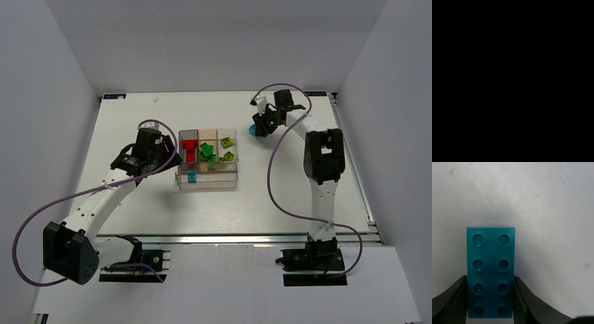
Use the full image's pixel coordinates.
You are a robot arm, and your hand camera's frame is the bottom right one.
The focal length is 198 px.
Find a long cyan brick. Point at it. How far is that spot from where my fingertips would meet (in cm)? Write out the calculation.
Where the fingertips would meet: at (491, 281), depth ≈ 14.9 cm
Long cyan brick: at (490, 256), depth ≈ 12.8 cm
Ahead = object depth - fingertip depth = 12.8 - 14.9 = -2.1 cm
Right of the fingertips ≈ 0.0 cm
Down from the fingertips ≈ -1.8 cm
Distance = √(ahead² + right² + down²) = √((-2.1)² + 0.0² + (-1.8)²) = 2.8 cm
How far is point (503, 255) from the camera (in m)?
0.129
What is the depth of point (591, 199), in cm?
14.4
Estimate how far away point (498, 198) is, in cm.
14.2
